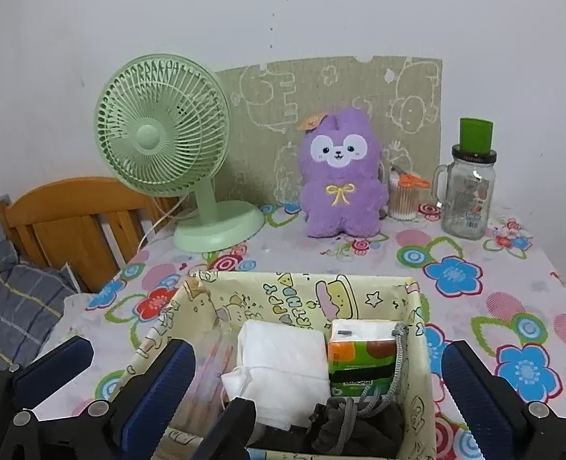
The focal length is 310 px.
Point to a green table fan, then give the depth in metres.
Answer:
(164,128), 0.376 metres

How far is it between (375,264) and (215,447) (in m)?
0.367

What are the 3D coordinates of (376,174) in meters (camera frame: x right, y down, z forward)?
(0.148, -0.091, 0.478)

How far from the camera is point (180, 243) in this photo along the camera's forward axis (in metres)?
0.534

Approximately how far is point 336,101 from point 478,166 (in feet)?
0.895

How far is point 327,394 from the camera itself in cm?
20.2

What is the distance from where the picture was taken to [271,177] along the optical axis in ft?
2.047

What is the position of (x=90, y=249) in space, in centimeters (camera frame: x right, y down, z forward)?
(-59.1, 4.6, 81.9)

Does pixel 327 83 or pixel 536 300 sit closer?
pixel 536 300

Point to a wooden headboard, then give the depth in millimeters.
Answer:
[68, 218], 779 millimeters

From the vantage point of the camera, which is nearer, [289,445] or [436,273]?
[289,445]

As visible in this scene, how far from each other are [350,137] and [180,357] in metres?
0.453

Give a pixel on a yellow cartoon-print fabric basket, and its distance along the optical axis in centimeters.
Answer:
(416, 332), 17.9 centimeters

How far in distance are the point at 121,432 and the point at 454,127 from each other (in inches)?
23.88

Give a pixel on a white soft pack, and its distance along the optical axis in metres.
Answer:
(283, 362), 0.211 metres

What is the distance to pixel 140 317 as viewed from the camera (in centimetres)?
38.2

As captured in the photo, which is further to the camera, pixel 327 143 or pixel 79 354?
pixel 327 143

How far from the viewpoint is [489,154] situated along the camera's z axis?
36.8 centimetres

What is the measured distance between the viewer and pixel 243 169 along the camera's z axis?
0.630 metres

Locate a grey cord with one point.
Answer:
(350, 419)

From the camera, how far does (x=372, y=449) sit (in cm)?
14.4

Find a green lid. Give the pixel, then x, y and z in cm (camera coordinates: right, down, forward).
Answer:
(476, 136), at (27.0, -14.1, 36.7)

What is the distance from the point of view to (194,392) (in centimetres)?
21.0
